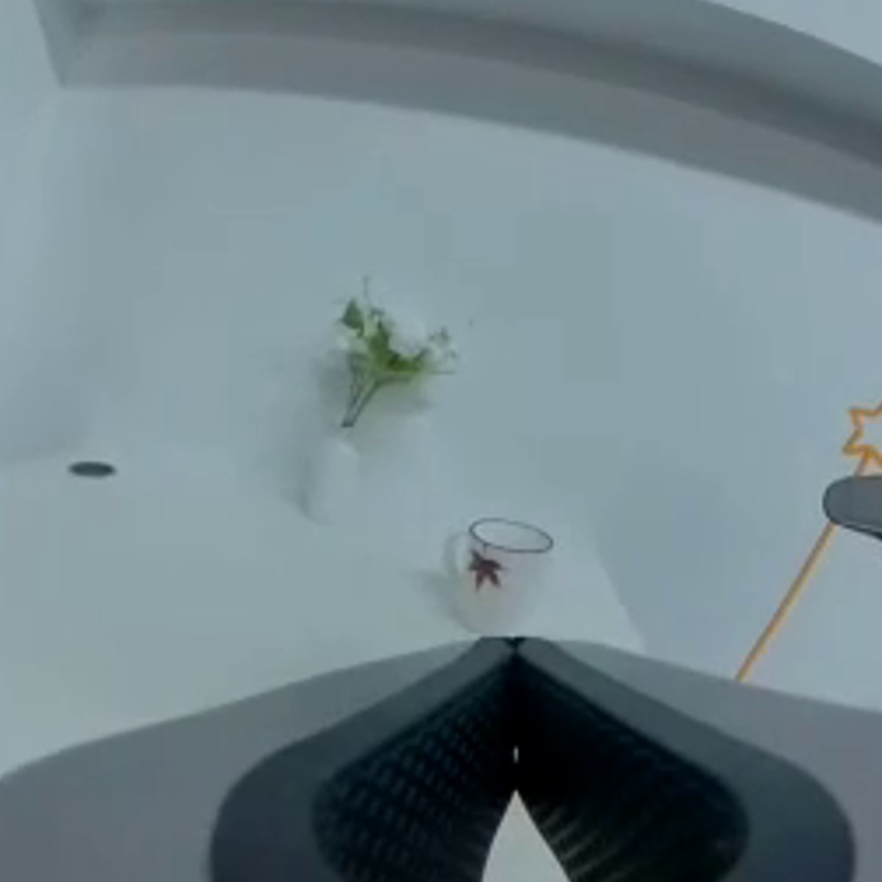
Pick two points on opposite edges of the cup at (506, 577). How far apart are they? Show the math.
Physical size ≈ 8.6 cm
Endpoints: (449, 577), (544, 577)
Apparent size = 544 - 449 = 95 px
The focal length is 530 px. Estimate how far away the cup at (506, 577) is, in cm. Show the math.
Distance from the camera = focal length · physical size / apparent size = 530 · 8.6 / 95 = 48.0 cm
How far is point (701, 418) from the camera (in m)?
0.715
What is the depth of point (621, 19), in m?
0.599
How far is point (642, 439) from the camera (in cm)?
71.3
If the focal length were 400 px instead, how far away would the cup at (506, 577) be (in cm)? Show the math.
Distance from the camera = focal length · physical size / apparent size = 400 · 8.6 / 95 = 36.2 cm
